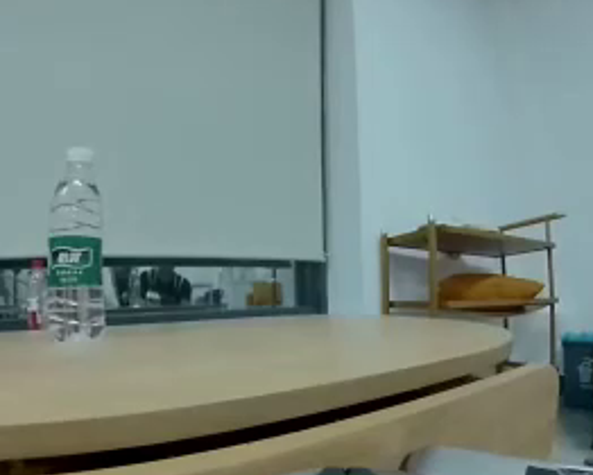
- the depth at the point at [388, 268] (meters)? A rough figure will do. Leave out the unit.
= 1.14
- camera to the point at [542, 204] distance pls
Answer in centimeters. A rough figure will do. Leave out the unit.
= 151
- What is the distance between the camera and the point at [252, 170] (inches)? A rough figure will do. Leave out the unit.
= 50
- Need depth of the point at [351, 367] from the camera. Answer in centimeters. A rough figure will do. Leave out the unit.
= 21
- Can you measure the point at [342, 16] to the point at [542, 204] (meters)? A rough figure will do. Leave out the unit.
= 1.31
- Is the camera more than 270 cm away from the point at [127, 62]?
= No
